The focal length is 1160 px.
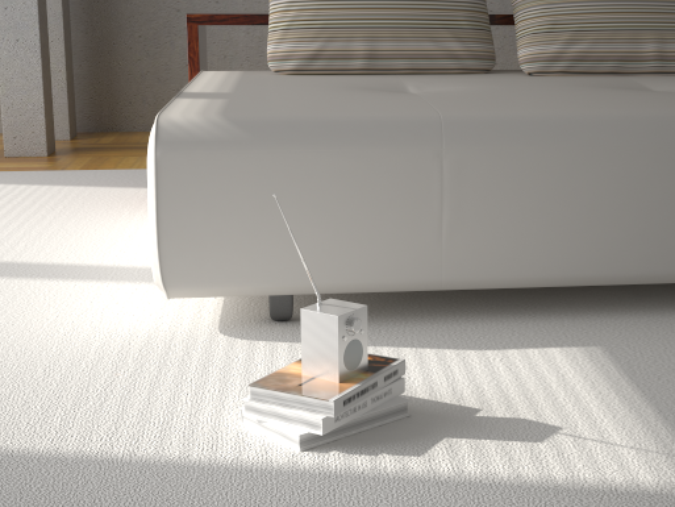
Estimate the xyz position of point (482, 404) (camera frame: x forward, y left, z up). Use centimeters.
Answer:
(232, -29, -30)

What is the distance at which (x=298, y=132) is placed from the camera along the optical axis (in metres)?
2.75

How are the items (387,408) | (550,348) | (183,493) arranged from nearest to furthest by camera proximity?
(183,493) < (387,408) < (550,348)

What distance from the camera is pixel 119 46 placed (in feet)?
21.6

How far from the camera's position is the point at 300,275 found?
281 centimetres

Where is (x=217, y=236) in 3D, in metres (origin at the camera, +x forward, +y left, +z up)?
(2.78, 0.28, 0.04)

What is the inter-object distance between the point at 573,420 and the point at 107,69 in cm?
491

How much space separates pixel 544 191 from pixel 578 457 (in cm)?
90

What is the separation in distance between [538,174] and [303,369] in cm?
87

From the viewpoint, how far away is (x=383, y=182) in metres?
2.77

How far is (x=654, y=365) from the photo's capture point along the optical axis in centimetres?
253

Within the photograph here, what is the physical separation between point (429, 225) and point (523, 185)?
0.25 metres

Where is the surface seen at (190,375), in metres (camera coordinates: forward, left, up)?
(2.55, 0.31, -0.26)

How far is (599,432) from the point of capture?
2163 mm

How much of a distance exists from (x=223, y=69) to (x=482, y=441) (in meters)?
4.80

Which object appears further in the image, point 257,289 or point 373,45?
point 373,45

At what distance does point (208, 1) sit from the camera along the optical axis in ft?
21.5

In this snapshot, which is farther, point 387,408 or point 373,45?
point 373,45

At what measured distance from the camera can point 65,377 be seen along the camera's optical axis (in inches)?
101

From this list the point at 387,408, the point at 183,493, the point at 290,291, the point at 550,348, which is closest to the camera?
the point at 183,493

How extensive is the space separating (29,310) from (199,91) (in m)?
0.78

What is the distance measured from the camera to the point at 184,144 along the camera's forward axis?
8.97 feet

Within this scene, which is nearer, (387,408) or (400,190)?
(387,408)
